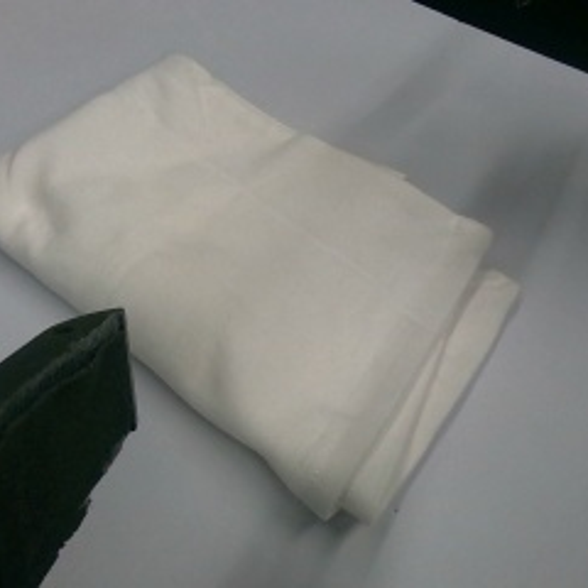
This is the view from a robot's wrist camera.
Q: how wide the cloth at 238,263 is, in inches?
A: about 7.1 in
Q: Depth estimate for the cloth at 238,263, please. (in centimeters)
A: about 20.8 cm
